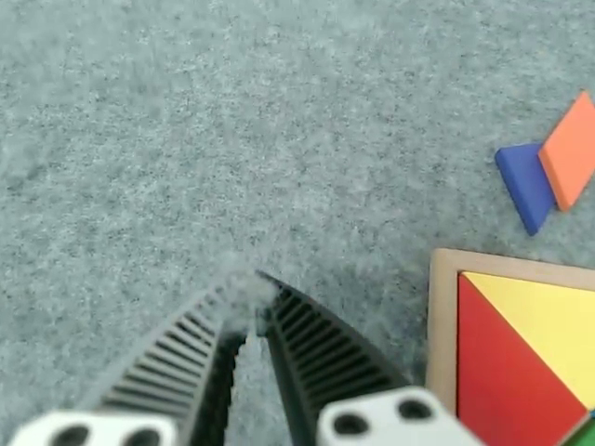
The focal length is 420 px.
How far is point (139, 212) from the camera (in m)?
0.190
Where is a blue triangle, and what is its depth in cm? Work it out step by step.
Location: (519, 164)
Edges: (517, 146), (538, 231)
Size in pixels = sqrt((538 - 517)**2 + (231 - 146)**2) = 88 px
Actual size ~ 4.3 cm
Depth = focal length * actual size / size in pixels = 420 * 4.3 / 88 = 20.5 cm
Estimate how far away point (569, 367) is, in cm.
16.3
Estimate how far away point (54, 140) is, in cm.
20.4
